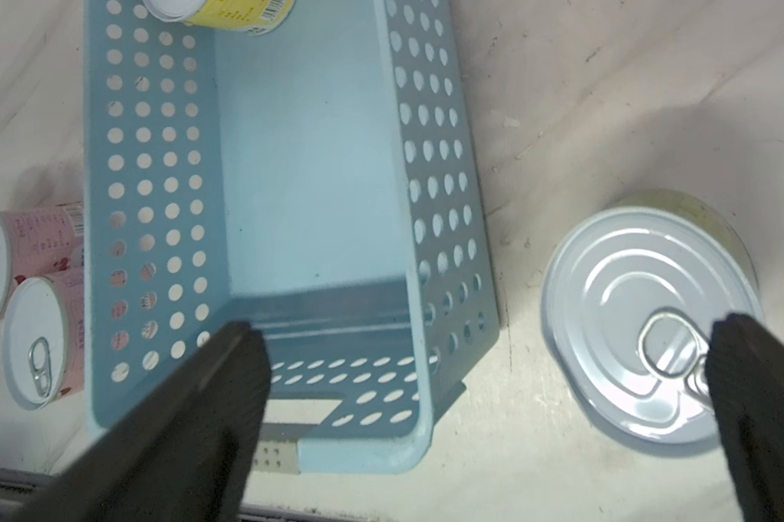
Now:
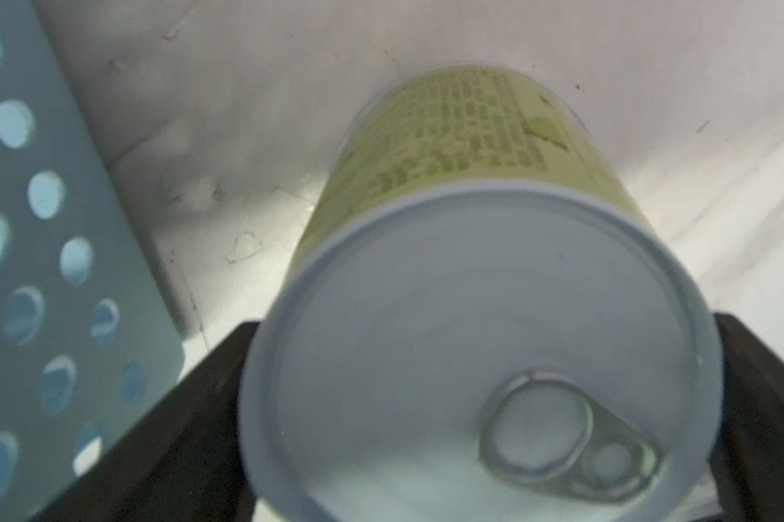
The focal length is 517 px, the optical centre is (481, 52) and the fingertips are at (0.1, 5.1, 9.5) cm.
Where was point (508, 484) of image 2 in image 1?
[652, 377]
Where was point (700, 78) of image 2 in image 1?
out of view
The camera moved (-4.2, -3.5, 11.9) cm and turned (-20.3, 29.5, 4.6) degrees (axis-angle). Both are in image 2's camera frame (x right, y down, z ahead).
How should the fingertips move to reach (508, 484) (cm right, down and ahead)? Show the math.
Match in image 1: (652, 377)
Lens distortion: small
Corrected for the turn = (652, 377) rotated by (20.3, -29.5, -4.6) degrees = (387, 149)
Shift in y = 149 − 484 = -335 px
Pixels from centre = 149 − 52 = 97 px
Depth = (focal length × move down − pixels from centre × move ahead) ÷ shift = (517 × (-3.5) − 97 × 11.9) ÷ (-335) = (-1809.5 − 1154.3) ÷ (-335) = -2963.8 ÷ (-335) = 8.8 cm
Right of the camera ≈ 0.5 cm
Down from the camera ≈ 6.9 cm
Offset = (right, down, depth) − fingertips = (0.5, 6.9, 8.8) − (0.1, 5.1, 9.5) = (0.4, 1.8, -0.7) cm
Would closing now pinch that exact spot? maybe
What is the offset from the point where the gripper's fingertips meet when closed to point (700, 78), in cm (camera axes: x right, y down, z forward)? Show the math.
Match in image 1: out of view, so can't triangulate
Depth by eye ≈ 13.8 cm
Right of the camera = (x − centre x) × depth ÷ focal length = (700 − 481) × 13.8 ÷ 517 = 5.8 cm
Down from the camera = (y − centre y) × depth ÷ focal length = (78 − 52) × 13.8 ÷ 517 = 0.7 cm
Offset = (right, down, depth) − fingertips = (5.8, 0.7, 13.8) − (0.1, 5.1, 9.5) = (5.7, -4.4, 4.3) cm
Would closing now pinch that exact spot? no
